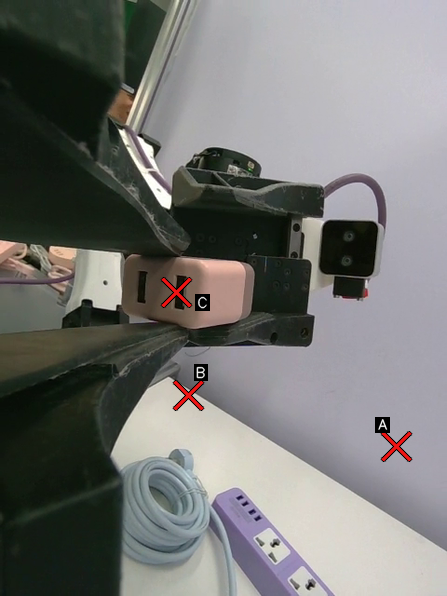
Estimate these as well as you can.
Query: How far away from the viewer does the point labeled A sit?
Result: 64.5 cm.
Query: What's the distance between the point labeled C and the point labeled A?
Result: 66.0 cm.
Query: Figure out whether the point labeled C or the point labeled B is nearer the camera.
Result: The point labeled C.
